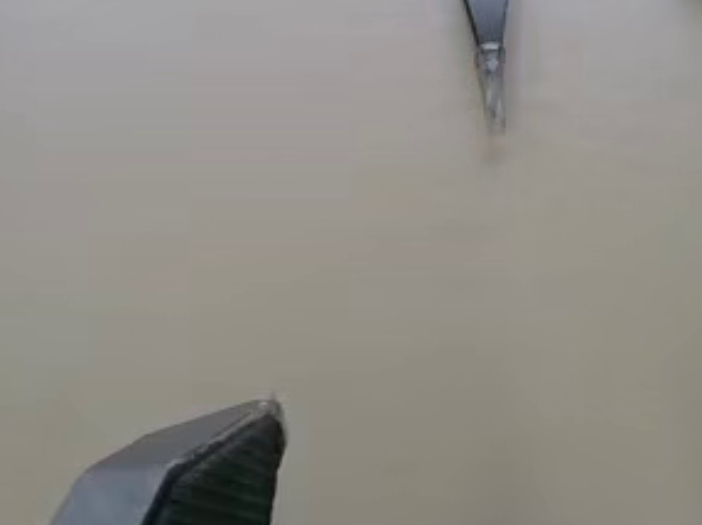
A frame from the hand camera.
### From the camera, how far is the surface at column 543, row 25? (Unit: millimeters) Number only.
231

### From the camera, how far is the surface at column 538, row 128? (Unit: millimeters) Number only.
204

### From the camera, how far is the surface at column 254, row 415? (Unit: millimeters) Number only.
95

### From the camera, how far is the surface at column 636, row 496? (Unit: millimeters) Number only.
137

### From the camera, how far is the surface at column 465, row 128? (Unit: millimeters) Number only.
207

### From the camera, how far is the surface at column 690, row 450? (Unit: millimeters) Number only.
140

